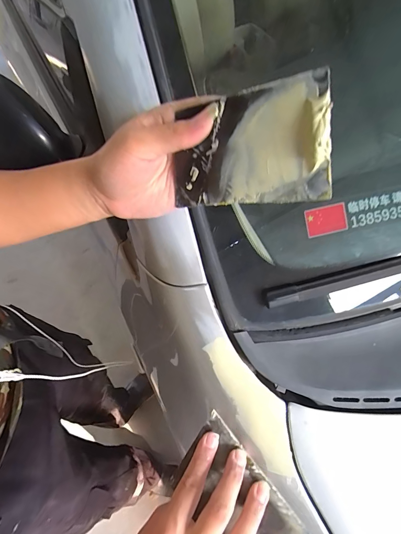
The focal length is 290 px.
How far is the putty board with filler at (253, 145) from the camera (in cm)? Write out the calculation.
Endpoints: (174, 155), (331, 154)
Physical span ≈ 11.5 cm
Span in the image = √((331 − 174)² + (155 − 154)²) = 157 px
Distance = focal length × physical span ÷ span in the image = 290 × 11.5 ÷ 157 = 21.2 cm
